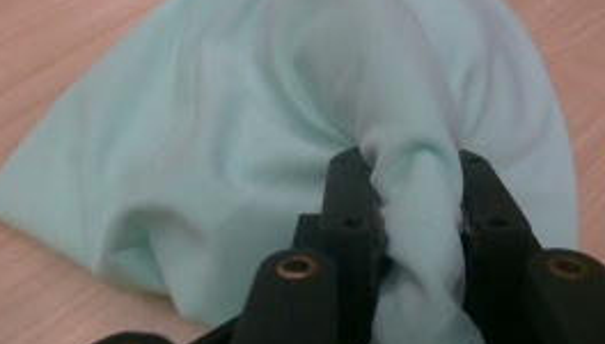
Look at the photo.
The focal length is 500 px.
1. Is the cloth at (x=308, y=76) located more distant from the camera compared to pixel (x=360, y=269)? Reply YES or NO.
YES.
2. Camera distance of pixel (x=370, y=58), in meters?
Roughly 0.104 meters.
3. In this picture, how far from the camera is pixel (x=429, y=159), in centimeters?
About 9.0 centimeters.
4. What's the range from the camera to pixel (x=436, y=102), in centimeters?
Looks like 10.0 centimeters.
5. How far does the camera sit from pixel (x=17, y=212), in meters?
0.144 meters.
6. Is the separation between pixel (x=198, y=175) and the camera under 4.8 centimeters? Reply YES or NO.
NO.
